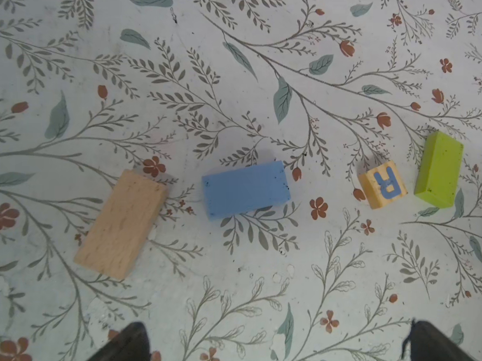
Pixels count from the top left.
Would the tan wood block at x=117, y=236 have to move rightward in the picture to reach its centre? yes
Which of the two gets the larger horizontal pixel coordinate, the lettered natural-wood cube at x=384, y=188 or the tan wood block at x=117, y=236? the lettered natural-wood cube
Reading the scene left to right like a line of text, which comes first, the blue block at x=244, y=189 or the lime-green wood block at x=438, y=173? the blue block
Answer false or true: the lettered natural-wood cube at x=384, y=188 is to the left of the blue block at x=244, y=189. false
